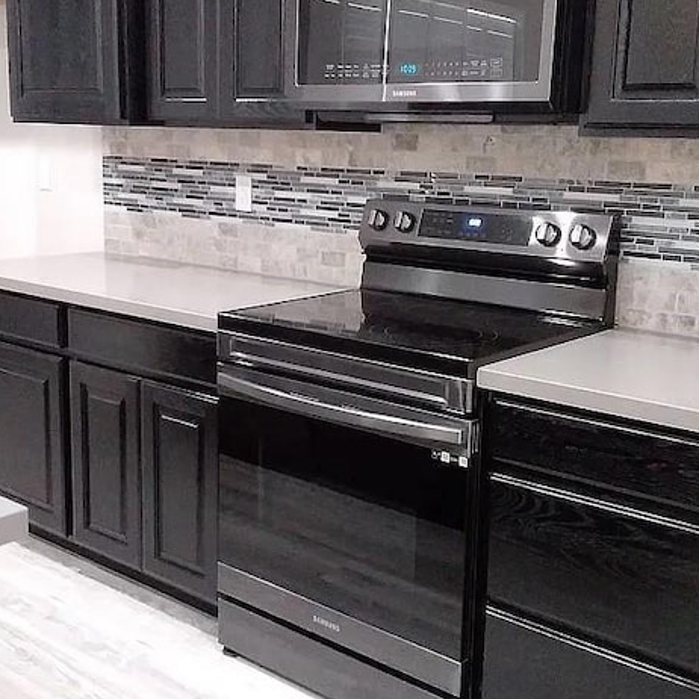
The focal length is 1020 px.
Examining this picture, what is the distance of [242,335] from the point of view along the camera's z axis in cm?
246

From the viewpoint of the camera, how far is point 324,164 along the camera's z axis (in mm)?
3069

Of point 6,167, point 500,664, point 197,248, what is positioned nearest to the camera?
point 500,664

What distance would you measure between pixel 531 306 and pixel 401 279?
41cm

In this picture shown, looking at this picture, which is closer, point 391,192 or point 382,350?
point 382,350

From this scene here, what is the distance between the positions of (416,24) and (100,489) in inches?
62.2

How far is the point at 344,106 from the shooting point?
2.56m

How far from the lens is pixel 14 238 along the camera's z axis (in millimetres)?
4180

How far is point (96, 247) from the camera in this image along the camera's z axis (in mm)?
3810

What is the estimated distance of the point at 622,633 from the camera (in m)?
1.97

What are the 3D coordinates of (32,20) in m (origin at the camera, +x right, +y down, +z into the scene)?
(-1.02, -1.05, 3.24)

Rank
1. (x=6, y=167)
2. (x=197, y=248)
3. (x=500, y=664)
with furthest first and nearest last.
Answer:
(x=6, y=167) > (x=197, y=248) > (x=500, y=664)

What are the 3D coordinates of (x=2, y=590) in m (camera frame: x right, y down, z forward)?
(-1.03, 0.72, 3.02)

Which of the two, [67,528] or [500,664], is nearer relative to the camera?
[500,664]

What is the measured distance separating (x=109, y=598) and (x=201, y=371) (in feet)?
2.69

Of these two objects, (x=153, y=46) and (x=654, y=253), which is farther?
(x=153, y=46)

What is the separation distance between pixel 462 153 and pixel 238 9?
73 cm

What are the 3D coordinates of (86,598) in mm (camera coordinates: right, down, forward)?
(-769, 729, 2981)

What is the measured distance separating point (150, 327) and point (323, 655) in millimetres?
965

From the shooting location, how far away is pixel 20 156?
4.06 m

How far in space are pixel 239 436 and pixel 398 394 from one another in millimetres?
537

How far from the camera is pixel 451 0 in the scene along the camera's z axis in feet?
7.59

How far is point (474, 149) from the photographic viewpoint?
2.73 meters
